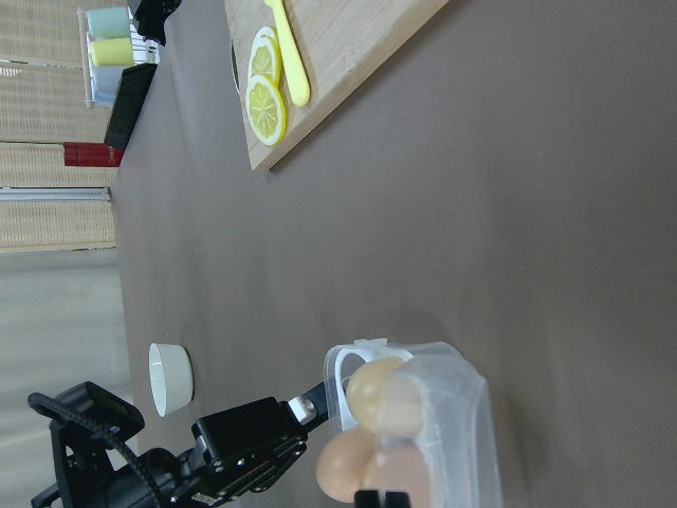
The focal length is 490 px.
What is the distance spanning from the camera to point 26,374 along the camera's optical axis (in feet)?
5.840

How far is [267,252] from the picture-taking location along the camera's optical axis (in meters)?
0.500

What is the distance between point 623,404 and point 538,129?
0.125 meters

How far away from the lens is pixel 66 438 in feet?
1.090

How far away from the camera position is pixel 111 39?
1158mm

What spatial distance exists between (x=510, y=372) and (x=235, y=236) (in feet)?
1.296

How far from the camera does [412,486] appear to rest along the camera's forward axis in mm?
212

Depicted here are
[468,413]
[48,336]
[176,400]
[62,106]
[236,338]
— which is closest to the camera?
[468,413]

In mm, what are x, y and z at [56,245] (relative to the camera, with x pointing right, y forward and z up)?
(-1101, 1899, 29)

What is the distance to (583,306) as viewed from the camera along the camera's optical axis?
21.3 cm

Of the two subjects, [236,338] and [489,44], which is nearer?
[489,44]

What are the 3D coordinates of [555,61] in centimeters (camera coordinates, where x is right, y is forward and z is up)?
(9.5, 21.6, 8.4)

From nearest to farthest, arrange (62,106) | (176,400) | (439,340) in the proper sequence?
(439,340) → (176,400) → (62,106)

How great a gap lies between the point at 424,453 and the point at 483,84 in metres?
0.182

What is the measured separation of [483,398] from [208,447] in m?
0.169

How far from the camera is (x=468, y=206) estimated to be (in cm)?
26.6

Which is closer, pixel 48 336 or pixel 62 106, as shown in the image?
pixel 48 336

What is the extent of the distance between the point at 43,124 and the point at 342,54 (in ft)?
6.543

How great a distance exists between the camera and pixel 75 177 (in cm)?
191.8

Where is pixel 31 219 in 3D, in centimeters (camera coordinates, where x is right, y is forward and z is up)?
(-118.1, 186.8, 12.6)

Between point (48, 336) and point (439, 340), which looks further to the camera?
point (48, 336)

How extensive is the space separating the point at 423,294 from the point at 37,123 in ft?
6.826

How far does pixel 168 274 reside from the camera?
2.898 ft
